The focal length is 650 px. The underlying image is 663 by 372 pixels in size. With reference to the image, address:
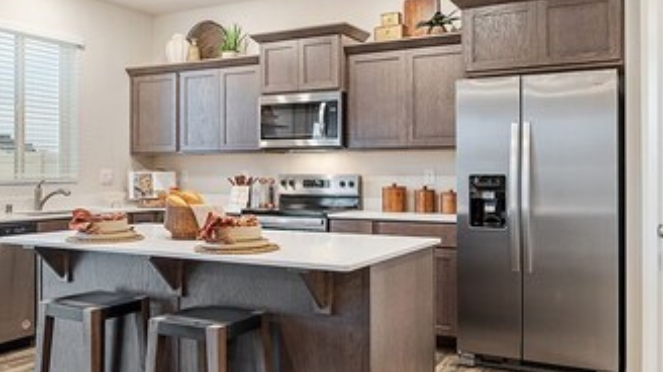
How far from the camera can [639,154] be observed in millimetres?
3539

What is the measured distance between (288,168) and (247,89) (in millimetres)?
771

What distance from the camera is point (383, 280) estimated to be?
8.26ft

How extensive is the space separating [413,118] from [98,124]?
9.62 feet

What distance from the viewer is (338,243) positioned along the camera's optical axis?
2.76 m

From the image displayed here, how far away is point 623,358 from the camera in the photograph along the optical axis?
3.83 m

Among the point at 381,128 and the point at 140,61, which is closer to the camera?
the point at 381,128

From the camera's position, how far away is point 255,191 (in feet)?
18.5

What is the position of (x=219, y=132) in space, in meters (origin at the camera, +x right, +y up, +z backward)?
(-0.99, 0.47, -5.72)

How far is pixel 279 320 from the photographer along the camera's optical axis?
258 centimetres

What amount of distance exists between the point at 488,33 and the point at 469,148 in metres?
0.75

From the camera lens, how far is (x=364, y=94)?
16.5ft

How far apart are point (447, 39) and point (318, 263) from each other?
2.93 m

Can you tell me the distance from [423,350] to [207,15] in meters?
4.28

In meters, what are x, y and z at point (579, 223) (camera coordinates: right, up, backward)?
(1.45, -0.22, -3.85)

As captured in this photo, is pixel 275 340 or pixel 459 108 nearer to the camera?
pixel 275 340

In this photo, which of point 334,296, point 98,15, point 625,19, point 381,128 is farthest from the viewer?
point 98,15

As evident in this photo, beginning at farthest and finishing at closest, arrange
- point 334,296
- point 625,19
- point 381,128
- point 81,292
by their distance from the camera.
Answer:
point 381,128 > point 625,19 > point 81,292 > point 334,296

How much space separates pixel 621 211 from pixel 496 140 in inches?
32.8

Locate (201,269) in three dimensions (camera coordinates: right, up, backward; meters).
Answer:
(-0.56, -0.36, -2.77)

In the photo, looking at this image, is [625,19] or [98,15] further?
[98,15]

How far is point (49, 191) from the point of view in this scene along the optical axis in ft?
17.8

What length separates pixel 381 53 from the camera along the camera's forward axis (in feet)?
16.2
